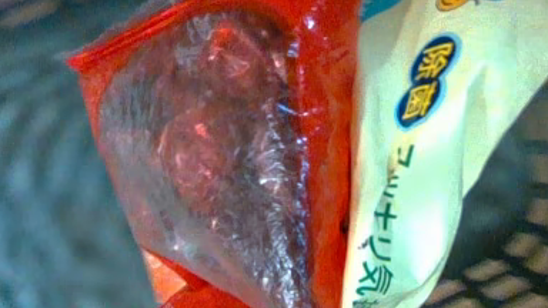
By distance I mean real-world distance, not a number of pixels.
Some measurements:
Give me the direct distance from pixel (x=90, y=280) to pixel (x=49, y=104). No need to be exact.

I'd say 106 mm.

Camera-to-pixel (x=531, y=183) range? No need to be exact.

278 mm.

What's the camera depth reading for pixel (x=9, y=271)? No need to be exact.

Roughly 292 mm from the viewpoint.

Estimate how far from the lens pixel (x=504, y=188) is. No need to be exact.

Depth: 289 mm.

